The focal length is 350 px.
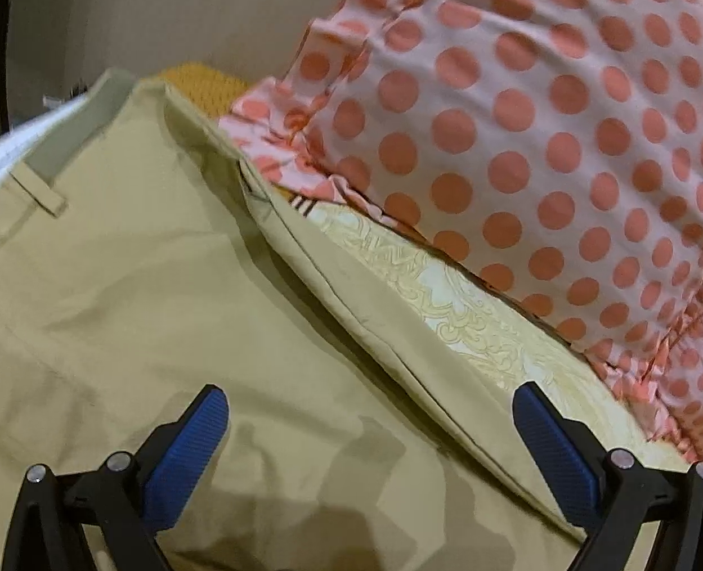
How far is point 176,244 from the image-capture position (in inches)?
5.99

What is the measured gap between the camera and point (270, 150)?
23.8 cm

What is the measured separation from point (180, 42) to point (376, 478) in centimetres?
48.1

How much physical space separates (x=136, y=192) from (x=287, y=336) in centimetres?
11.6

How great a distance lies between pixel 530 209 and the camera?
207 millimetres

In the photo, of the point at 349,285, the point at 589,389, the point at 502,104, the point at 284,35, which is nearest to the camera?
the point at 349,285

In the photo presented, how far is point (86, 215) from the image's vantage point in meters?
0.137

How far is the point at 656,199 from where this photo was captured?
0.596 feet

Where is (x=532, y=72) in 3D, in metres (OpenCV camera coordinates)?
(0.111, -0.135, 0.165)

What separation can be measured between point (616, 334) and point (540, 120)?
19.9 centimetres

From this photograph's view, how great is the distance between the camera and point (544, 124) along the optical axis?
0.178m

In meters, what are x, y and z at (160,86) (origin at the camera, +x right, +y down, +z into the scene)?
(-0.140, -0.143, 0.191)

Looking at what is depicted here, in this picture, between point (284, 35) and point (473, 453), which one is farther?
point (284, 35)

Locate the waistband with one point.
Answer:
(75,132)

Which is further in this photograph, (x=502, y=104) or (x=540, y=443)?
(x=502, y=104)

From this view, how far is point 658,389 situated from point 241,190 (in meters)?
0.487

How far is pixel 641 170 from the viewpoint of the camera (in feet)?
0.572

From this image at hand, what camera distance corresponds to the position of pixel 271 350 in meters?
0.143
